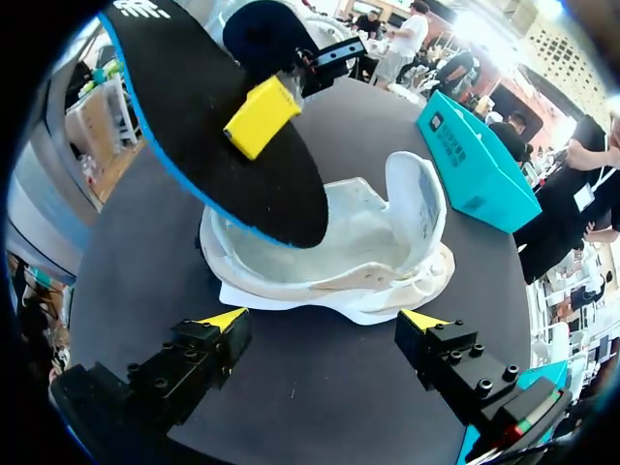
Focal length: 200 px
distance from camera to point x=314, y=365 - 7 inches
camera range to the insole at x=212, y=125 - 3 inches
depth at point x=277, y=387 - 6 inches
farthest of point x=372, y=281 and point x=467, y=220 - point x=467, y=220
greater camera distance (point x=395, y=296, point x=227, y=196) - point x=395, y=296
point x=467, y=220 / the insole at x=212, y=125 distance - 19 inches
